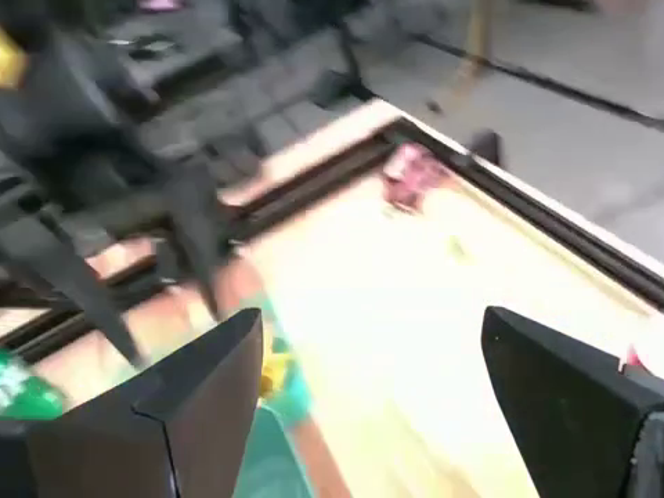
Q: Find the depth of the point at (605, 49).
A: 90.3 inches
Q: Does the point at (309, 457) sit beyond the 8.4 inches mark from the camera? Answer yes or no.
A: Yes
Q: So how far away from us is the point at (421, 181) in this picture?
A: 23.9 inches
